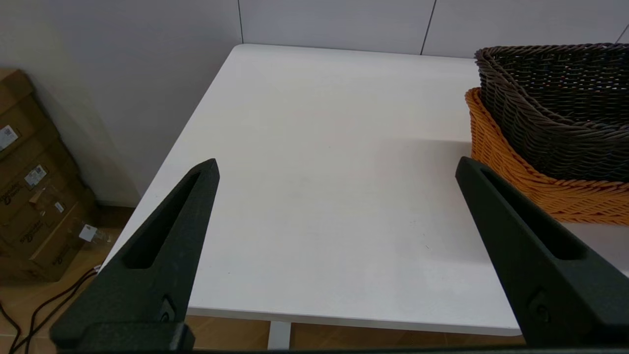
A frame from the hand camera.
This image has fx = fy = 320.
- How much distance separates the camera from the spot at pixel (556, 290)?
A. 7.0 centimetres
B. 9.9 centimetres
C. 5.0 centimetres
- A.
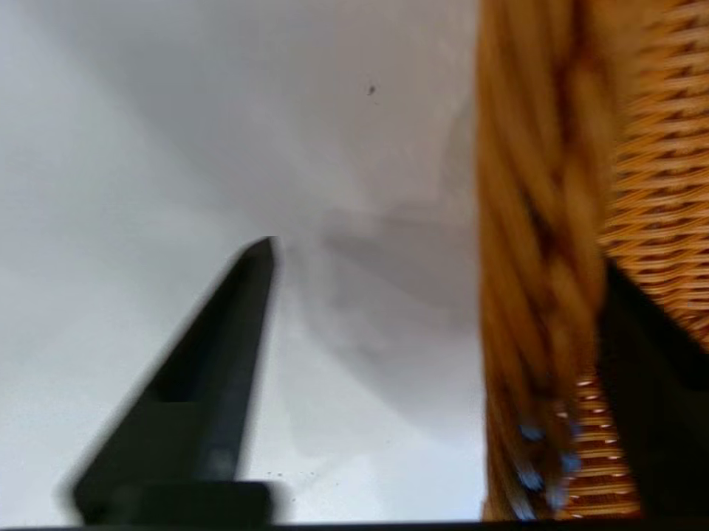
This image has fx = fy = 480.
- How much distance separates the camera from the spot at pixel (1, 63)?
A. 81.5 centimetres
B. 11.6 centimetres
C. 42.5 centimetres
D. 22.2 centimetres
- B.
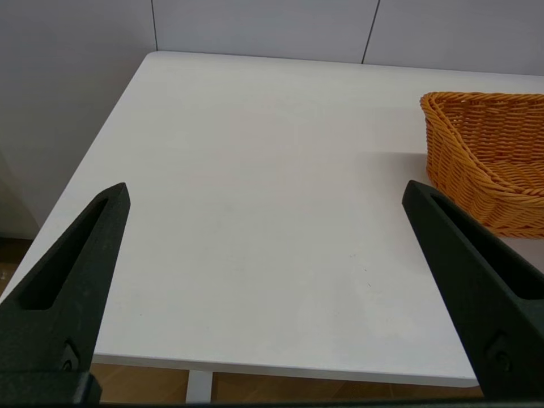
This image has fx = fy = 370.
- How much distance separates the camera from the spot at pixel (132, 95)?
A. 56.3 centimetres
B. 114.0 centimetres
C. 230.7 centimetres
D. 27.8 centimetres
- A.
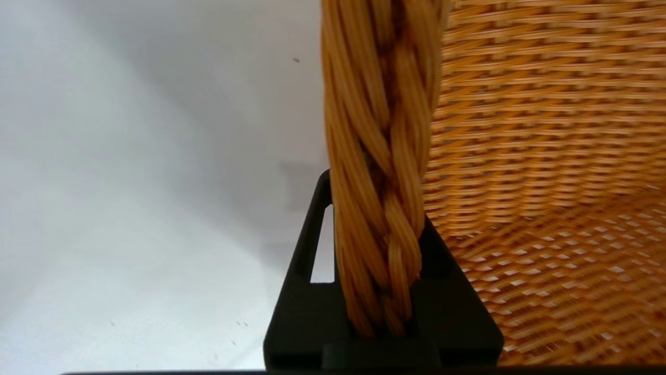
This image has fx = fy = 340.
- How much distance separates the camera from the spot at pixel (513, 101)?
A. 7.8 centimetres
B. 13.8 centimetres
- B.
